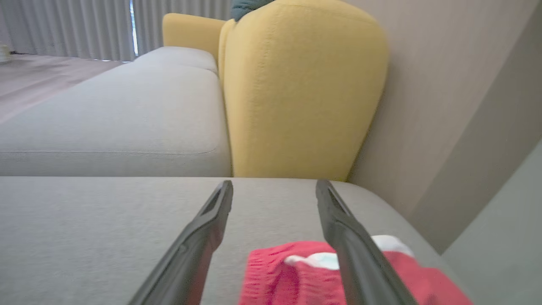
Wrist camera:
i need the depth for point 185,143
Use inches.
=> around 19.9 in
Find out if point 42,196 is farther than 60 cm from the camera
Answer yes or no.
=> no
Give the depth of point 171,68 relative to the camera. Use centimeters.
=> around 109.7 cm
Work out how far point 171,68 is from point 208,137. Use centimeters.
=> around 79.3 cm
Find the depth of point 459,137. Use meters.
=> around 0.323 m
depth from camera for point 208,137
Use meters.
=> around 0.555 m
